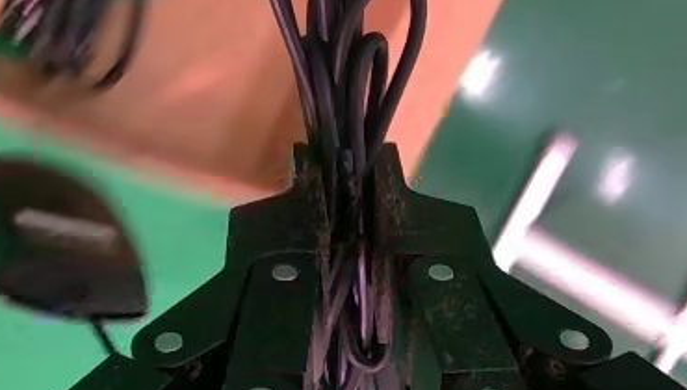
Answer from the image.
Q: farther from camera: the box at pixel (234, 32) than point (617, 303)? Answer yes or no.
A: no
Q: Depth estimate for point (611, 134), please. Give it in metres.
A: 0.656 metres
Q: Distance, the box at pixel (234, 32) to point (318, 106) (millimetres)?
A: 286 millimetres
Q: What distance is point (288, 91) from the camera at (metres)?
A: 0.454 metres
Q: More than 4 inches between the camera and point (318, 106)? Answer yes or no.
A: yes
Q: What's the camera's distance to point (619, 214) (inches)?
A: 27.6 inches
